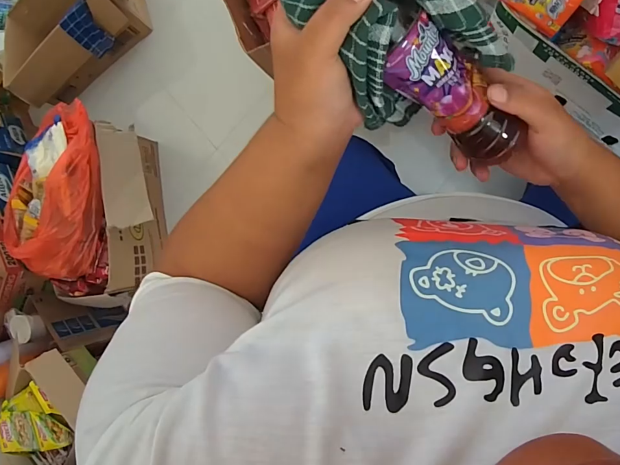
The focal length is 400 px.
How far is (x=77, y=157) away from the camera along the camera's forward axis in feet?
2.915

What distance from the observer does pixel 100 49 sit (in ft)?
3.871

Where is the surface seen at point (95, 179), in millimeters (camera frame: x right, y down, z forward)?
(-574, -110, 937)

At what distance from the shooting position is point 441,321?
7.69 inches

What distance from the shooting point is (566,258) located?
0.202 m

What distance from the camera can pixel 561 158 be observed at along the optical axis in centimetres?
26.5

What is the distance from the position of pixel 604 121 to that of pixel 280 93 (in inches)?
17.61

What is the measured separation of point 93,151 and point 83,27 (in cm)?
54.7

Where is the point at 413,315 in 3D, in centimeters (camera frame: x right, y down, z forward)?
(5.2, 4.4, 19.9)

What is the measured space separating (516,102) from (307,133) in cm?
14.7

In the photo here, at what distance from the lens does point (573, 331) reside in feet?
0.568

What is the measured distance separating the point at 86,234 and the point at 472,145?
985 mm

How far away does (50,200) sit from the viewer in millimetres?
852

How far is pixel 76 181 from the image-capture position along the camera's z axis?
0.880 m

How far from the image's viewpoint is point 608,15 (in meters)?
0.300

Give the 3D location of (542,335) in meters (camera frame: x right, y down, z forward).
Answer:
(0.117, 0.059, 0.179)

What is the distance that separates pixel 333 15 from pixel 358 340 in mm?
173

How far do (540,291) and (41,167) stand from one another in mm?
1098
